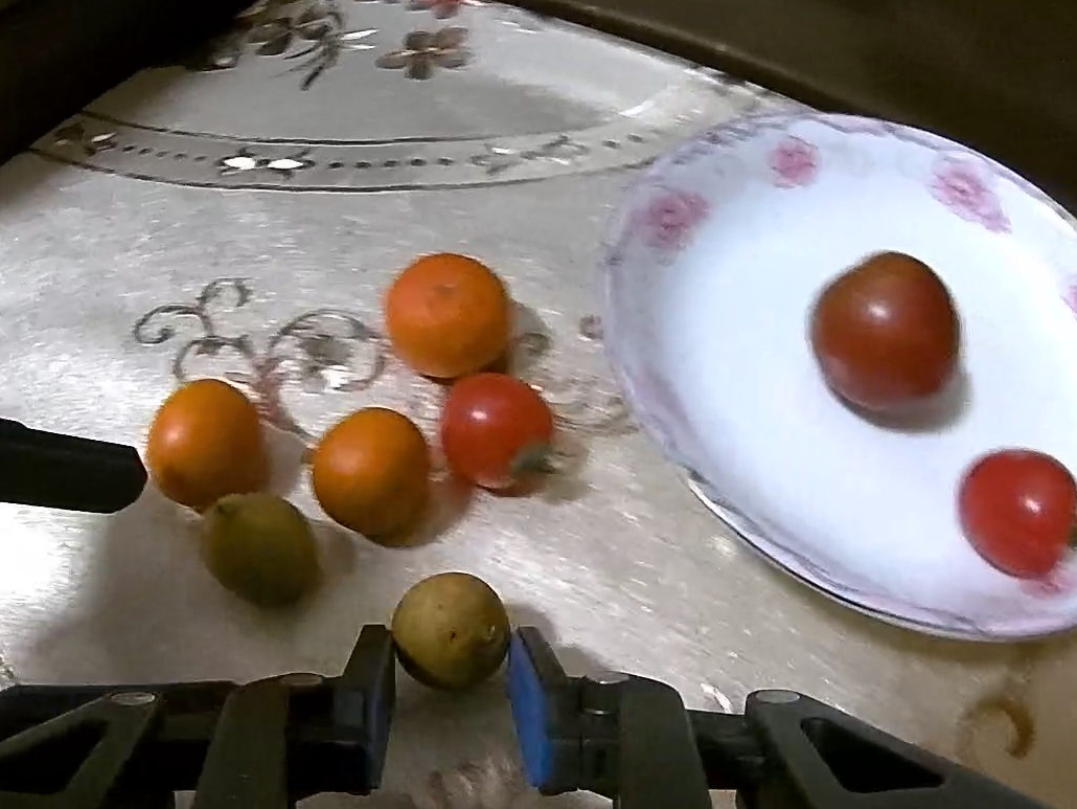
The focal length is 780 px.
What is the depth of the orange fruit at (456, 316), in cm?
21.6
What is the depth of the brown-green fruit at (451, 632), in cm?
15.1
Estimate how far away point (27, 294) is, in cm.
25.9
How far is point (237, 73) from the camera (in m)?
0.327
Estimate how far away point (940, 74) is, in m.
0.220
